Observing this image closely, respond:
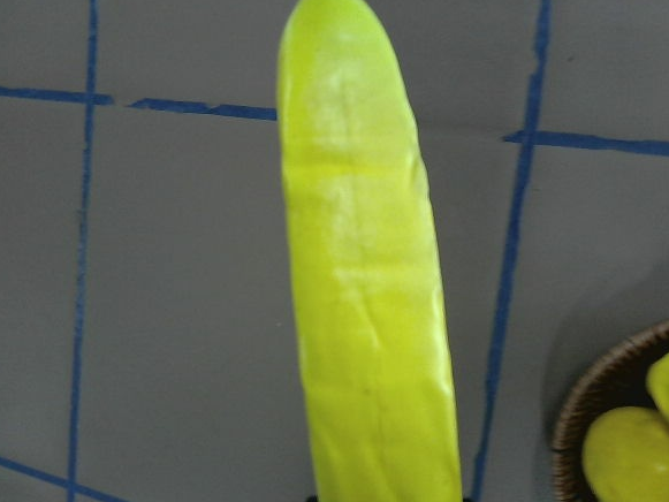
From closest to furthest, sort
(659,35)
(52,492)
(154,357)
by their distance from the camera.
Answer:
(659,35), (154,357), (52,492)

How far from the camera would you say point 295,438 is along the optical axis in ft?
1.564

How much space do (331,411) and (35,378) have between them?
1.721ft

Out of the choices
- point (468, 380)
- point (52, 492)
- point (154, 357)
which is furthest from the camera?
point (52, 492)

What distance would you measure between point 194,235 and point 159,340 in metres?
0.109

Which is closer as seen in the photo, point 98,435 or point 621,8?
point 621,8

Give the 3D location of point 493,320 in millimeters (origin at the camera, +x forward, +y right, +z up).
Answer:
(413, 123, -54)

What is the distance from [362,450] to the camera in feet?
0.493

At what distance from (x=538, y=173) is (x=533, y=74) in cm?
7.2

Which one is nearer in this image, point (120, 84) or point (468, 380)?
point (468, 380)

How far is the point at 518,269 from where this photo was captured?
1.323 feet

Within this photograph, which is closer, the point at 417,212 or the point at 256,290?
the point at 417,212

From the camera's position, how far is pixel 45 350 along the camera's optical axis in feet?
1.822

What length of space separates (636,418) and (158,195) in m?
0.419

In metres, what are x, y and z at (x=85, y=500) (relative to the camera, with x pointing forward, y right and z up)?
(0.561, -0.259, -0.260)

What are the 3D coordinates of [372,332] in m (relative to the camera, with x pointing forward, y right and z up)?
(0.151, 0.011, -0.023)

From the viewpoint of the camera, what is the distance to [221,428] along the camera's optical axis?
0.500 metres

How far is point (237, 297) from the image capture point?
48.0 centimetres

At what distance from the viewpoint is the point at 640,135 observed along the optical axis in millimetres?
369

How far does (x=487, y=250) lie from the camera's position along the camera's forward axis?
1.342ft

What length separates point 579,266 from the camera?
1.278 feet

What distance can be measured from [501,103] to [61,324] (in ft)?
1.532

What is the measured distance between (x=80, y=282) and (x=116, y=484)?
0.208 m
